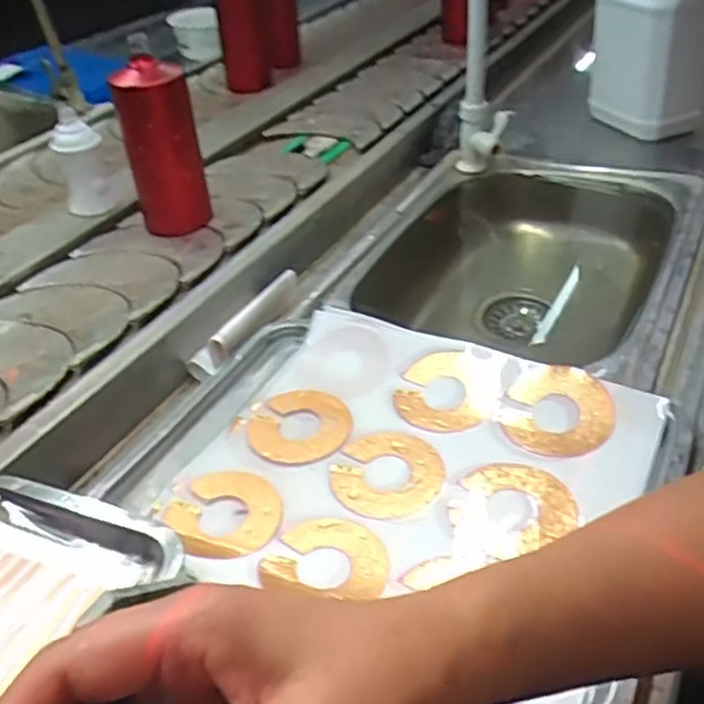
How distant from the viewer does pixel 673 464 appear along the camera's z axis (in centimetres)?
48.5

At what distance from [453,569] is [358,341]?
0.244 m

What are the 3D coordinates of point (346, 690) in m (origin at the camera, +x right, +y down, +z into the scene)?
(-0.002, 0.093, 0.192)

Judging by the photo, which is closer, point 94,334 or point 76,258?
point 94,334

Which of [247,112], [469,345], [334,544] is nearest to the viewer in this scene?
[334,544]

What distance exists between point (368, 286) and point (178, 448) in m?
0.686

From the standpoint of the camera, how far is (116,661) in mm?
195

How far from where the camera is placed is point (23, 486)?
486mm

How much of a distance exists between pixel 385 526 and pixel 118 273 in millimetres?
465

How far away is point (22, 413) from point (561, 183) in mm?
731

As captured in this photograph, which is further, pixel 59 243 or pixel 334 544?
pixel 59 243

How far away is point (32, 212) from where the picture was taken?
93.0 cm

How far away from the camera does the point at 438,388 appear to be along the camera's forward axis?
0.589 metres

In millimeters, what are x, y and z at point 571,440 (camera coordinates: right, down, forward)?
(166, 67, 532)

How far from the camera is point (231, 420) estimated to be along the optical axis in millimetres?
591

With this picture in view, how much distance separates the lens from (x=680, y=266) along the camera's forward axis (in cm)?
68.1

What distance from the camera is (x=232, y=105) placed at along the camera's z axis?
3.912 feet

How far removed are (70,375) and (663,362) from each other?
0.519m

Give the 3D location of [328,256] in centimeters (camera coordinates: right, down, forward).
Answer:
(-3.1, -12.3, 90.2)

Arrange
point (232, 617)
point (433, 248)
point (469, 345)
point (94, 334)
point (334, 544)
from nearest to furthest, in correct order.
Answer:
point (232, 617), point (334, 544), point (469, 345), point (94, 334), point (433, 248)

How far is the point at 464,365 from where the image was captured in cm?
59.2

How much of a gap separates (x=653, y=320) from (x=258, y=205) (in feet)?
1.596

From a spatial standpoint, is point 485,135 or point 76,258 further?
point 485,135
